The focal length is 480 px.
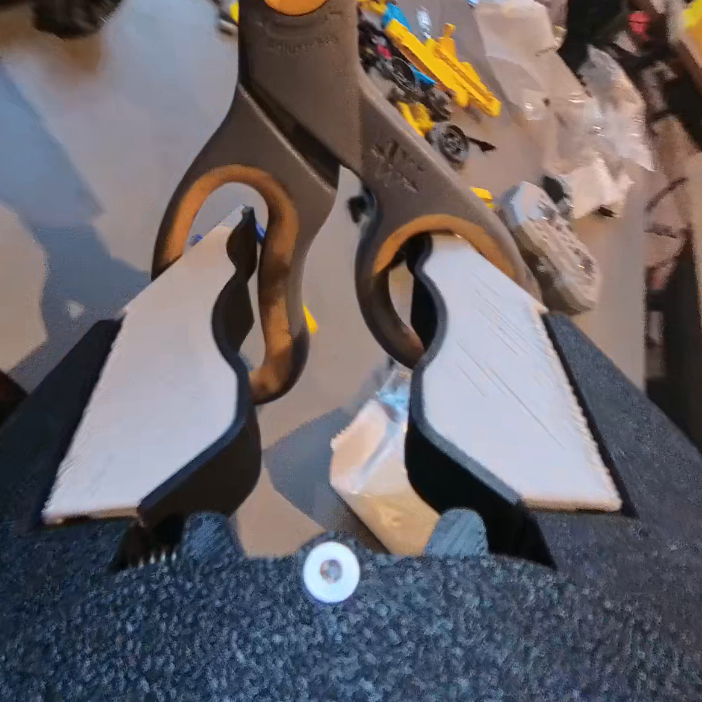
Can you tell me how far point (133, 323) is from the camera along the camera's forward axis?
0.297 feet

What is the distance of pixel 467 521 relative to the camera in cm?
6.6

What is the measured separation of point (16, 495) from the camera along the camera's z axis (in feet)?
0.216

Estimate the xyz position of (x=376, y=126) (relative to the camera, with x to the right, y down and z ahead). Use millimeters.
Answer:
(5, -50, 99)

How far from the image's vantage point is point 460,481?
73mm

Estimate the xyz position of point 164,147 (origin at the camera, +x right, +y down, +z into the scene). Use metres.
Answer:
(-0.088, -0.096, 0.208)

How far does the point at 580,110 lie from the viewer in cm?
44.5

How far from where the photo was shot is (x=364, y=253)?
0.385 feet

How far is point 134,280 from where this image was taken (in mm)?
186

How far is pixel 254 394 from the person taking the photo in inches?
5.18

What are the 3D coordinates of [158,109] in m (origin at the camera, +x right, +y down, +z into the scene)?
(-0.093, -0.117, 0.210)

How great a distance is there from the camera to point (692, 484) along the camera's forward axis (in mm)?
71
